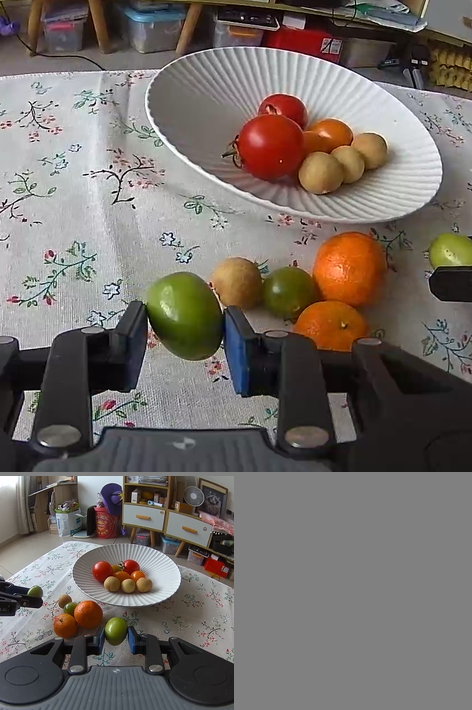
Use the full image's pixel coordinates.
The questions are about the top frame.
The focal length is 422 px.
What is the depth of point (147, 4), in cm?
108.9
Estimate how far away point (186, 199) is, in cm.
25.3
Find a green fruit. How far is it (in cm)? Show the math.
Position in the image: (185, 323)
Edge pixels: (169, 274), (203, 359)
Size in pixels = √((203 − 169)² + (359 − 274)²) = 92 px
Actual size ≈ 3.2 cm
Distance = focal length × actual size ÷ size in pixels = 422 × 3.2 ÷ 92 = 14.7 cm
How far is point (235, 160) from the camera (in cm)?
26.1
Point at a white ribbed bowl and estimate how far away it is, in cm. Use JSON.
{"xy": [196, 95], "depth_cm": 29.5}
